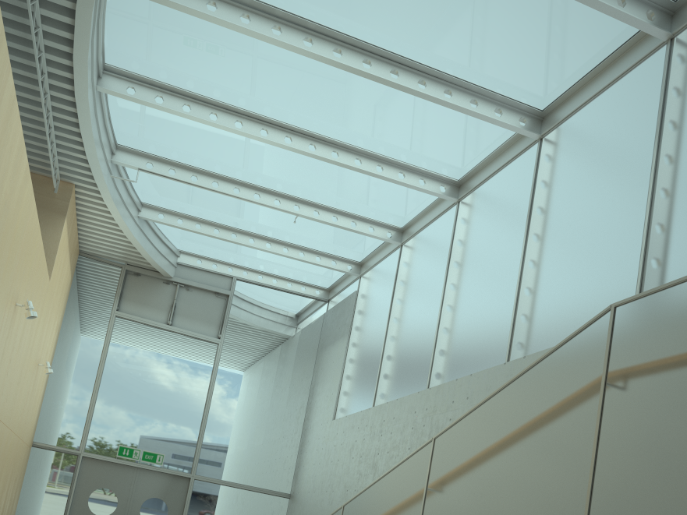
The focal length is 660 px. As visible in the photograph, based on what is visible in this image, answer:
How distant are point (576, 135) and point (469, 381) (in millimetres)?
2602

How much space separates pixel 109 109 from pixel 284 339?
5706mm

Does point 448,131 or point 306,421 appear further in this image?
point 306,421

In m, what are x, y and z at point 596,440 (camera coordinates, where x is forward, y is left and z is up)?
(2.88, -1.14, -0.79)

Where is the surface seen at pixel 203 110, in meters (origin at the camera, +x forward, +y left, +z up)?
(8.36, 1.60, 1.60)

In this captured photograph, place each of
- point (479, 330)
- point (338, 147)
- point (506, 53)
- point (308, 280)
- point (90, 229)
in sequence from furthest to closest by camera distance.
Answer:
point (308, 280)
point (90, 229)
point (338, 147)
point (479, 330)
point (506, 53)

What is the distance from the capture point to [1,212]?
5460 mm

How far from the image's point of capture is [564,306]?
6225 mm

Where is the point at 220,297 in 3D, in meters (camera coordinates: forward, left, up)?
(13.07, 2.37, -0.75)

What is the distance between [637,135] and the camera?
244 inches

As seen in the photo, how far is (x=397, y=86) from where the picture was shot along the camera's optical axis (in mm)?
7304

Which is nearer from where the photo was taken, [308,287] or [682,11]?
[682,11]

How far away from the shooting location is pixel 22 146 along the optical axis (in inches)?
230

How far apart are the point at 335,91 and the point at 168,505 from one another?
7641mm

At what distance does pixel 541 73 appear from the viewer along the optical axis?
723 cm

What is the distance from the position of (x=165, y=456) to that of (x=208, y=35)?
7.28 meters

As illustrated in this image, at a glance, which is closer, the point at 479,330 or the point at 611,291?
the point at 611,291

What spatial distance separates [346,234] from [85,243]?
4570mm

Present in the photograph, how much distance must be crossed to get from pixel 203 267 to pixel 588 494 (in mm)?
10973

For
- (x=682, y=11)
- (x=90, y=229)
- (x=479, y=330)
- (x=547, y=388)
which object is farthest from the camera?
(x=90, y=229)

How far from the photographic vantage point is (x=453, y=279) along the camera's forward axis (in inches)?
340

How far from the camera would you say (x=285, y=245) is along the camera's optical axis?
12.0 metres

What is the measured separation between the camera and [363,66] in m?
7.20
